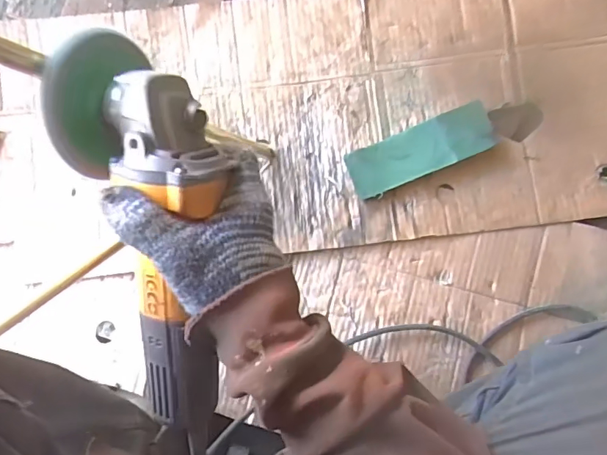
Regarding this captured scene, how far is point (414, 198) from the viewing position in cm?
55.6

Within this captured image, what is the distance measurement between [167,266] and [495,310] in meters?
0.404

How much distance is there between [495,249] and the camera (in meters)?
0.553

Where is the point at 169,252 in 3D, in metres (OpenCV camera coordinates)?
(-0.081, 0.015, 0.288)

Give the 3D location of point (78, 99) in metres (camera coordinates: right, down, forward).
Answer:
(-0.148, -0.084, 0.314)

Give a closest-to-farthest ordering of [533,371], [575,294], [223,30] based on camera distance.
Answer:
[533,371] → [575,294] → [223,30]

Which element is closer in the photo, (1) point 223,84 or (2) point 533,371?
(2) point 533,371

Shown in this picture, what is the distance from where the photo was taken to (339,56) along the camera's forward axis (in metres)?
0.582

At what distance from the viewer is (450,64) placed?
577mm

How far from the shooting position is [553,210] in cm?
54.9

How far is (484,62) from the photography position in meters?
0.571

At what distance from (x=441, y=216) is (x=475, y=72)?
183mm

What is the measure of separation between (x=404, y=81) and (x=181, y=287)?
40.4cm

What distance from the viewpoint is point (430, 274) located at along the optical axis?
55.8 cm

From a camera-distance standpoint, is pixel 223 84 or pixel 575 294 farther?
pixel 223 84

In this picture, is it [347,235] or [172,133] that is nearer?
[172,133]

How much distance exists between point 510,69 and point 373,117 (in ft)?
0.569

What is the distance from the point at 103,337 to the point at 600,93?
2.134ft

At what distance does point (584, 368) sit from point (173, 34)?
0.555 meters

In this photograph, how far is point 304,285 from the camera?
569mm

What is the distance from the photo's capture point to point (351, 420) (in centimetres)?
28.6

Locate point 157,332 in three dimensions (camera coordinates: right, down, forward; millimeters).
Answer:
(-105, 76, 344)

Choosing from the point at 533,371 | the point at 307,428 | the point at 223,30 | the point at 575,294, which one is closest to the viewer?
the point at 307,428
